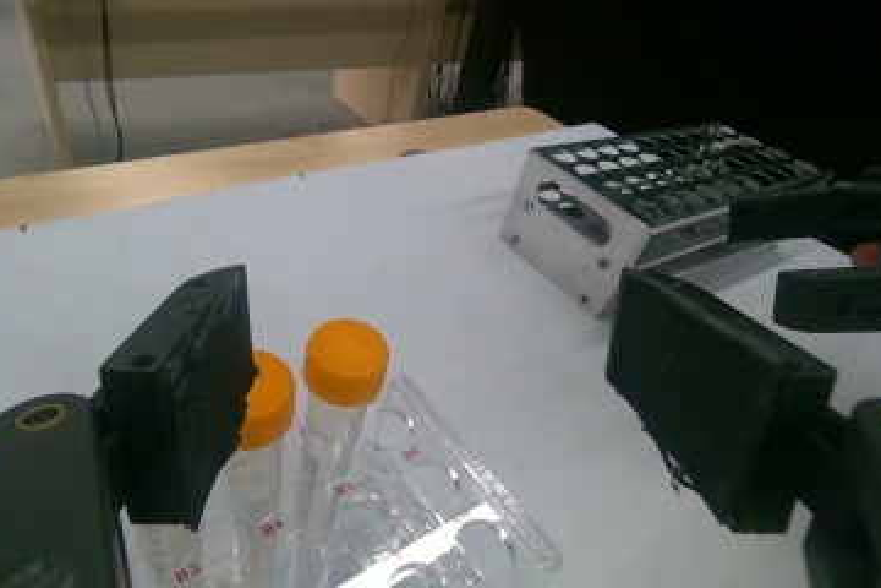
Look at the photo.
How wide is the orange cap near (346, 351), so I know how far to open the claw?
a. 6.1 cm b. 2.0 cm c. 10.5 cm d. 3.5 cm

b. 2.0 cm

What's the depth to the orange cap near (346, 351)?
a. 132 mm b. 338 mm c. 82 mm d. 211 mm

a. 132 mm

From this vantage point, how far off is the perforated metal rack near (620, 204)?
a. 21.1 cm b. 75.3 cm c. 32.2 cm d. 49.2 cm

c. 32.2 cm

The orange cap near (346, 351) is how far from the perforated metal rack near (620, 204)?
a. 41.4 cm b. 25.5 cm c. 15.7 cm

b. 25.5 cm

